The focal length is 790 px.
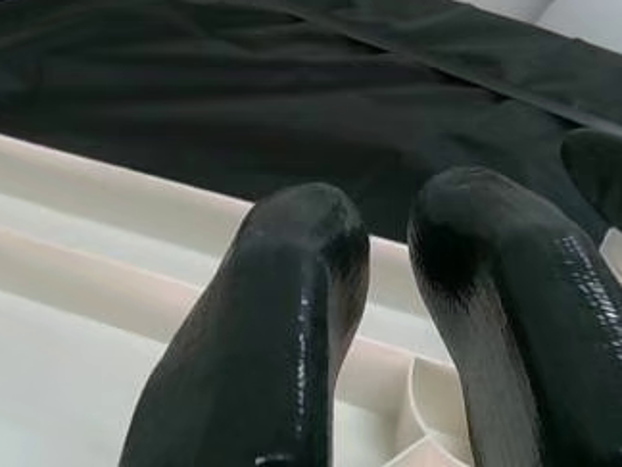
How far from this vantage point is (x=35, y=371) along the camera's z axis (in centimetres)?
29.0

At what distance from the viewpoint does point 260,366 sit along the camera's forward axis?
6.3cm

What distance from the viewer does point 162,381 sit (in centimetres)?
6.9

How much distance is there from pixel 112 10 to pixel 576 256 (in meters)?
0.526

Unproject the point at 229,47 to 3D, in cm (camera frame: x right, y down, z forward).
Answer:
(-5.7, -13.1, 53.3)

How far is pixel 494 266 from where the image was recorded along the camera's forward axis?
0.074m

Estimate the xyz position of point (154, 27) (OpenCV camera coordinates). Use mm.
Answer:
(-111, -146, 538)

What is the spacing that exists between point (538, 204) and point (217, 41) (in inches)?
18.97

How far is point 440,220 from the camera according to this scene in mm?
88

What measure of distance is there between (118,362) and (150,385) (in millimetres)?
234

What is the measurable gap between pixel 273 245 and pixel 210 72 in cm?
44.1

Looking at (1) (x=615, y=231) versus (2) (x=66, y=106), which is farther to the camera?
(2) (x=66, y=106)

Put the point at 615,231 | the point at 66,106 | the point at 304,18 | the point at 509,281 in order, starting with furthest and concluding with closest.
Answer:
the point at 304,18, the point at 66,106, the point at 615,231, the point at 509,281

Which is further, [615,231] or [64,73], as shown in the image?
[64,73]

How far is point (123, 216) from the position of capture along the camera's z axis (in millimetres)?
343

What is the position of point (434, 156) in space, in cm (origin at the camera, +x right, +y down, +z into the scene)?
(7.2, -4.5, 44.1)

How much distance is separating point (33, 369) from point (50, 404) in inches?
0.74

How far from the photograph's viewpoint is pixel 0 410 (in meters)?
0.275

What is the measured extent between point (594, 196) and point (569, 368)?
7.92 inches

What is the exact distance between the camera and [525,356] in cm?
6.5

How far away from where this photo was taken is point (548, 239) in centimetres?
7.4

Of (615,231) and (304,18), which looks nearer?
(615,231)

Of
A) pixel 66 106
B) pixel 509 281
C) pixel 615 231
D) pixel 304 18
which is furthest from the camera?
pixel 304 18
